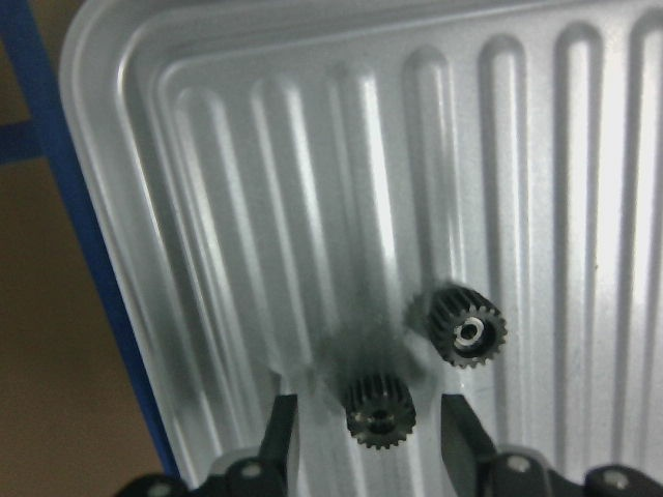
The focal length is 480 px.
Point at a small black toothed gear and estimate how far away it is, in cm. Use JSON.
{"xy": [466, 325], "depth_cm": 14.4}
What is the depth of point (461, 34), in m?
0.125
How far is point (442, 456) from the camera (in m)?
0.154
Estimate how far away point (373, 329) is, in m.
0.152
